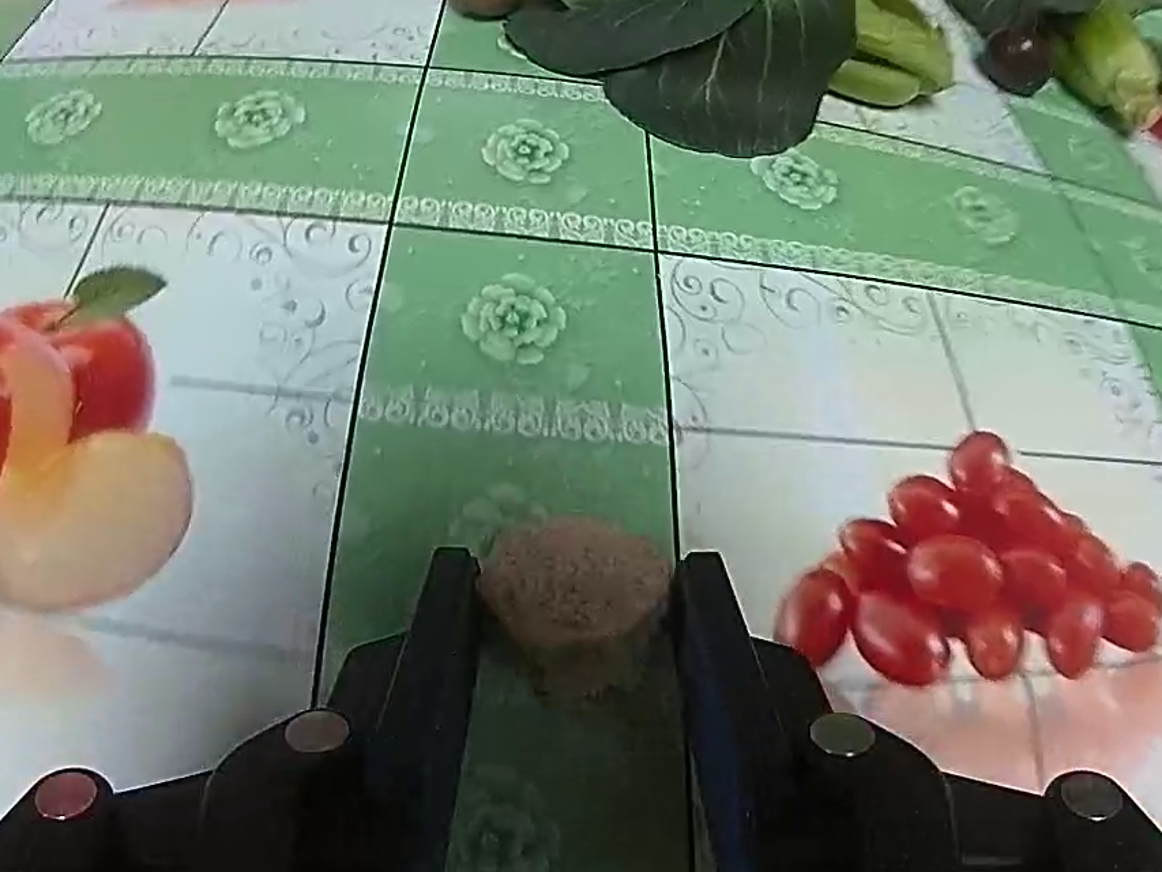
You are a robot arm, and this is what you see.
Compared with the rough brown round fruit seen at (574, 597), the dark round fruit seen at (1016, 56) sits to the right in the photo.
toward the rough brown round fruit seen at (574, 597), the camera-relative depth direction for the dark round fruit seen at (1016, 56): closer
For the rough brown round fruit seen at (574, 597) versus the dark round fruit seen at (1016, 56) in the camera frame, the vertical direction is down.
